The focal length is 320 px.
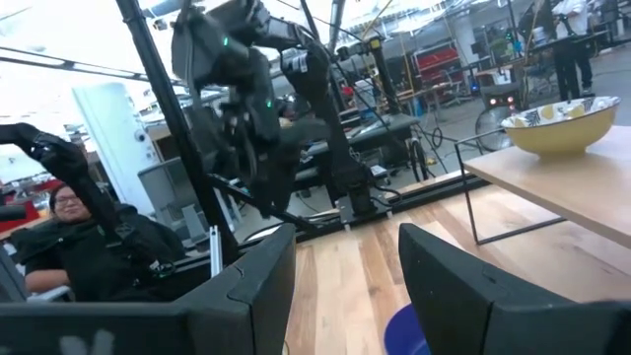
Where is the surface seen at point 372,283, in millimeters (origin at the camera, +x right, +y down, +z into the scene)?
(94, 177, 538)

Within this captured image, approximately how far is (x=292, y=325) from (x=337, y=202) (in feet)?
1.465

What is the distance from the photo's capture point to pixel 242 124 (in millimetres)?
372

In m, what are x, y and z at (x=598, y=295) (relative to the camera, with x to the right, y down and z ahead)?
(0.325, 0.134, 0.365)

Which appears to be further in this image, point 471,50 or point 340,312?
point 471,50

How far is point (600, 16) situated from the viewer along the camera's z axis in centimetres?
335.6

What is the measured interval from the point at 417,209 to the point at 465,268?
2.424 ft

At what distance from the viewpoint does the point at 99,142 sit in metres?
3.502

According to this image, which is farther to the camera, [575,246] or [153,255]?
[153,255]

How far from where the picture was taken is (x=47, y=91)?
139.67 inches

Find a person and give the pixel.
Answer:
(85, 250)

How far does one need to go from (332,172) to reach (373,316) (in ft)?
1.191

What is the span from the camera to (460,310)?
69 mm

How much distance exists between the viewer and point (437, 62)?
383.7cm

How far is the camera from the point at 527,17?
11.674ft

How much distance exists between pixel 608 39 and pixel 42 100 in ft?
20.327

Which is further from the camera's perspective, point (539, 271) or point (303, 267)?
point (303, 267)

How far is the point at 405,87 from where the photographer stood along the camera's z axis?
3913 mm
